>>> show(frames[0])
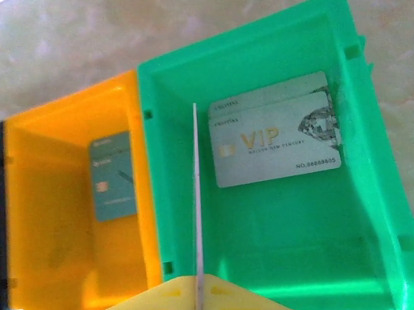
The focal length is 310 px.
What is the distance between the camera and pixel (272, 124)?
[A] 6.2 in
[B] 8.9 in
B
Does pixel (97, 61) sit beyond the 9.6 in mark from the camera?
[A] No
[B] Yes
B
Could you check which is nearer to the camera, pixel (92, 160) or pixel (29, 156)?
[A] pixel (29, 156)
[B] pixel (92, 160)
A
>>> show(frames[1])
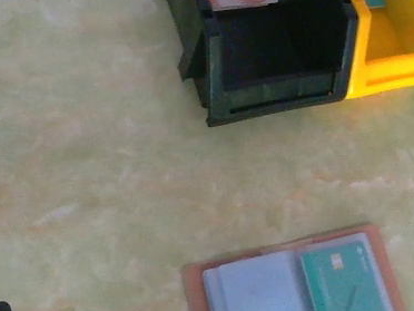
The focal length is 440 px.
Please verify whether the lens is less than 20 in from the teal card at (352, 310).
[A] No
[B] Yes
B
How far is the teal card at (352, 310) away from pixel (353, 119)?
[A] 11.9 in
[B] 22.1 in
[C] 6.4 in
C
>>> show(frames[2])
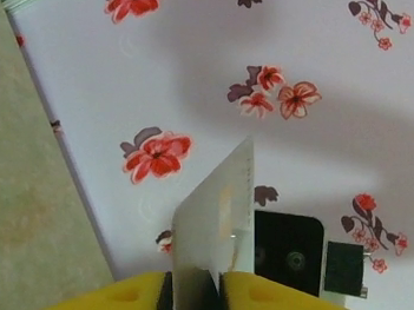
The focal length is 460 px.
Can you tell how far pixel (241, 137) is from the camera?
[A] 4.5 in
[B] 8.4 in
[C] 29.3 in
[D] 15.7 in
C
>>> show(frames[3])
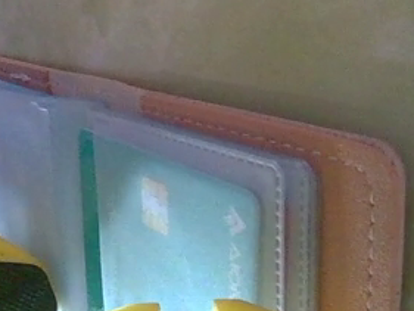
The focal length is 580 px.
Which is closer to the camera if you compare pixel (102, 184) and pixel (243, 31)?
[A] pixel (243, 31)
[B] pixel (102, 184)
A
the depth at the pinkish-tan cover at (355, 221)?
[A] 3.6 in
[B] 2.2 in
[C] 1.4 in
A
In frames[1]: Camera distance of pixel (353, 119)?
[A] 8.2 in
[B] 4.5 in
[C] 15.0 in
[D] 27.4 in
C
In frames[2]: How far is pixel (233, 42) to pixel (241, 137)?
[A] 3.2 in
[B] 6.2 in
B
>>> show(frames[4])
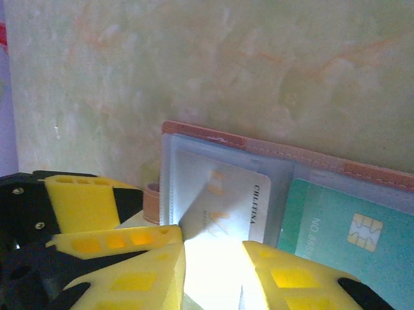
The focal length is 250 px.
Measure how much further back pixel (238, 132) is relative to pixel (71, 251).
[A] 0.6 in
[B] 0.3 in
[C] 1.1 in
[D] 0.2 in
C
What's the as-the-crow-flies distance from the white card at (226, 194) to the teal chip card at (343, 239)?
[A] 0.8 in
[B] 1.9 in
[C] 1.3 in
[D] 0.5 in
B
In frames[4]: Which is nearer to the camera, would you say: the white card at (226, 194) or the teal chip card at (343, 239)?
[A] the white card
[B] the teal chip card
B
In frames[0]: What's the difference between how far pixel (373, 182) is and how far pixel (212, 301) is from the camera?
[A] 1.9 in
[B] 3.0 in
B
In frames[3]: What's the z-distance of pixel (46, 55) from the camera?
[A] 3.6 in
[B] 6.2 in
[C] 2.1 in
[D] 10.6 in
B
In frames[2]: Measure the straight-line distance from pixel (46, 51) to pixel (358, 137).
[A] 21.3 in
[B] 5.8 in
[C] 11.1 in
A
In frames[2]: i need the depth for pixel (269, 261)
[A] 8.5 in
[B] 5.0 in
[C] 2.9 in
A
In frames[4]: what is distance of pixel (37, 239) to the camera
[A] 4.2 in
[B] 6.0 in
B
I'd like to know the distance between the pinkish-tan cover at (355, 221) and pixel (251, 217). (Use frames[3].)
0.7 in
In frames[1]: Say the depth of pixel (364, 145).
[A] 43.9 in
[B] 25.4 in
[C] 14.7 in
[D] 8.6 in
C
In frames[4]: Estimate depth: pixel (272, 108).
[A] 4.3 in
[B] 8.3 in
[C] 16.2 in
A
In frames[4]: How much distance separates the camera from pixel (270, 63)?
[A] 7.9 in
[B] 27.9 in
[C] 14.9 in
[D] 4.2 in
D
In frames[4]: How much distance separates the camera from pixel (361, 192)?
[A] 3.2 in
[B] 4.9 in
A
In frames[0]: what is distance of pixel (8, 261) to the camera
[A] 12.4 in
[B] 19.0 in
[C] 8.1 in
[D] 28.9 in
C
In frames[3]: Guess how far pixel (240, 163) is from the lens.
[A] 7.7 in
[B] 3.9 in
B
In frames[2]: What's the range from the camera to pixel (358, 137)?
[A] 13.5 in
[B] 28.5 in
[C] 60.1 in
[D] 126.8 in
B
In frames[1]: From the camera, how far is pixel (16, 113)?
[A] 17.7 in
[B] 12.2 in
B
